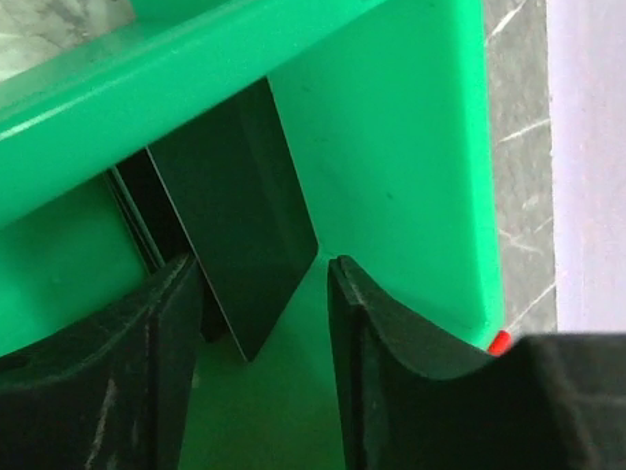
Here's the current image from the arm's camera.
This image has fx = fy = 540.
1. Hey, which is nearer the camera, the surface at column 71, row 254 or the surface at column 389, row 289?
the surface at column 71, row 254
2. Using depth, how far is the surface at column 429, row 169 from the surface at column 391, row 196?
0.7 in
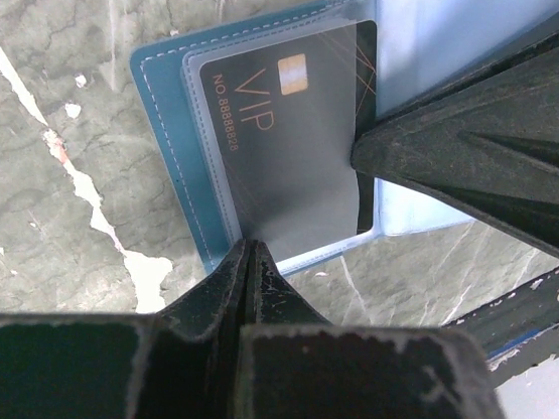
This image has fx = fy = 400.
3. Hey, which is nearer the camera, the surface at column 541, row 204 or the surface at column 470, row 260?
the surface at column 541, row 204
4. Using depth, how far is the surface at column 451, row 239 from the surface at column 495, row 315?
3.9 in
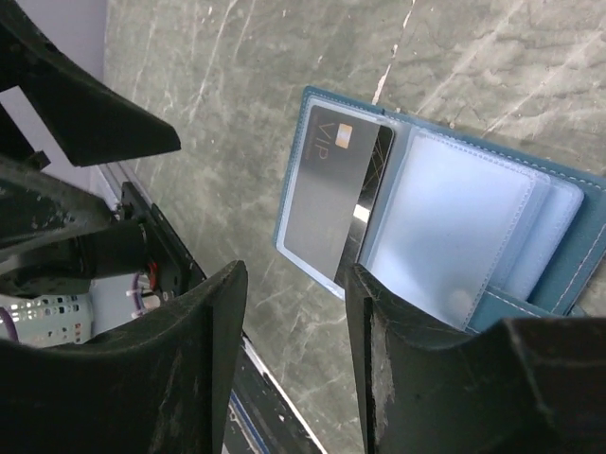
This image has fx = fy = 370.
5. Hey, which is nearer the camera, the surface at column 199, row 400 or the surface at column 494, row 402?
the surface at column 494, row 402
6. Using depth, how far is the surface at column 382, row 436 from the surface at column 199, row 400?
1.7 in
